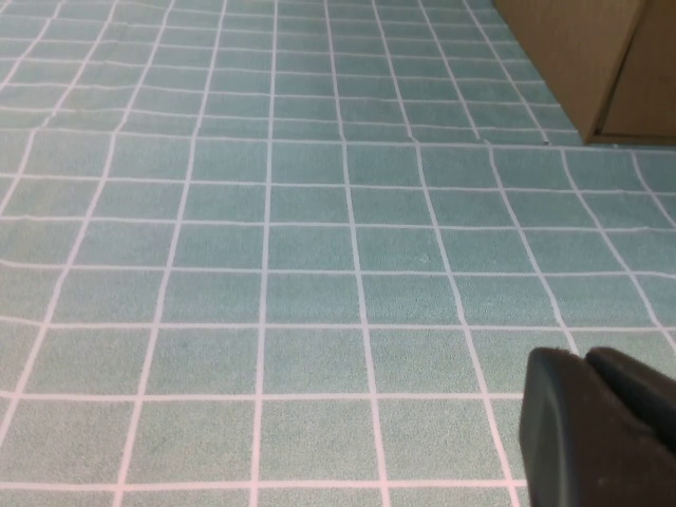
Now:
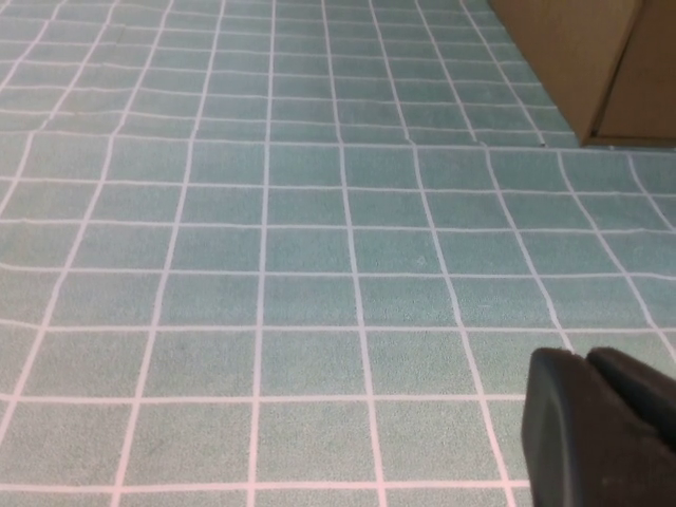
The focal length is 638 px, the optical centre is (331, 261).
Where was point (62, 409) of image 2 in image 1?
[64, 406]
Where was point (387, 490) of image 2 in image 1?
[390, 489]
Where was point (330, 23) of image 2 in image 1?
[332, 21]
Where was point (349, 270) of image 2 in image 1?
[351, 268]
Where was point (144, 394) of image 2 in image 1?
[146, 392]
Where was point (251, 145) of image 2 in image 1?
[254, 142]
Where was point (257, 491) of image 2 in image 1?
[260, 490]
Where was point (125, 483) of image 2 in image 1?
[127, 481]
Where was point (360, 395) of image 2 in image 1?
[363, 393]
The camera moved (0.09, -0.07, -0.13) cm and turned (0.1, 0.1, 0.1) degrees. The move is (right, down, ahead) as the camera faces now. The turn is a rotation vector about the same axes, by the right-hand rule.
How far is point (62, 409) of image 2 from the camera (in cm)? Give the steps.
Match in image 1: (64, 406)
Lens distortion: small
With the camera's turn undone = (64, 406) rotated by (-0.1, -0.1, -0.1) degrees = (63, 408)
Parallax in x = 63 - 62 = 1 px, too small to triangulate
Depth by eye: about 24.8 cm
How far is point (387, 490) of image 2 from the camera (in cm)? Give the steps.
Match in image 1: (390, 489)
Lens distortion: small
With the camera's turn undone = (390, 489) rotated by (-0.1, -0.1, -0.1) degrees = (389, 490)
Parallax in x = 389 - 387 = 2 px, too small to triangulate
Depth by eye: about 23.1 cm
